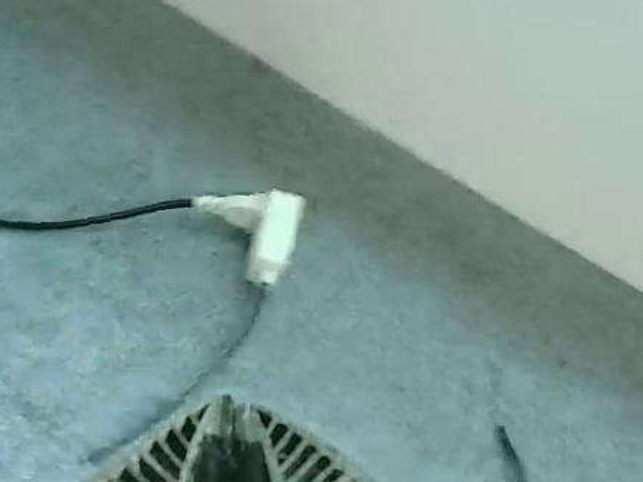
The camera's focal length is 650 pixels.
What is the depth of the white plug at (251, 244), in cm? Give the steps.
Actual span ≈ 4.7 cm
Edge pixels: (248, 195), (255, 284)
Span in pixels = √((255 − 248)² + (284 − 195)²) = 89 px
Depth = focal length × actual span ÷ span in pixels = 650 × 4.7 ÷ 89 = 34.3 cm
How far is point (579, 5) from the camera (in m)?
0.355
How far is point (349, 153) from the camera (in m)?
0.425
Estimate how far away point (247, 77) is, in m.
0.434
